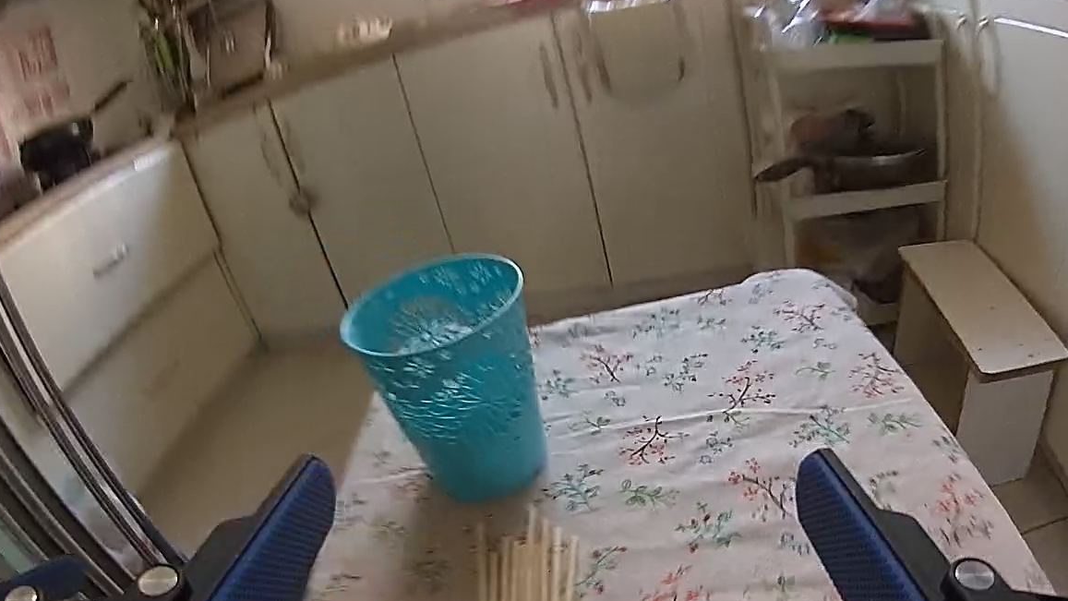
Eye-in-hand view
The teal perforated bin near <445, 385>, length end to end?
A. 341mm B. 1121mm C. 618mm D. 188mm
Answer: D.
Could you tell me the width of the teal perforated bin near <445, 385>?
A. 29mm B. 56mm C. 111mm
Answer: C.
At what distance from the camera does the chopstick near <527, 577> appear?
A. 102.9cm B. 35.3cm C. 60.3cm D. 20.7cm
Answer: B.
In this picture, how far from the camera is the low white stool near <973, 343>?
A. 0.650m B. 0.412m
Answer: A.
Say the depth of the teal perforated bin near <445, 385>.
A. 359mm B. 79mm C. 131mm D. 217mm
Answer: A.
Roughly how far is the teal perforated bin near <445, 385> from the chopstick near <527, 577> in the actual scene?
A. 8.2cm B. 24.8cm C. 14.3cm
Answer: C.
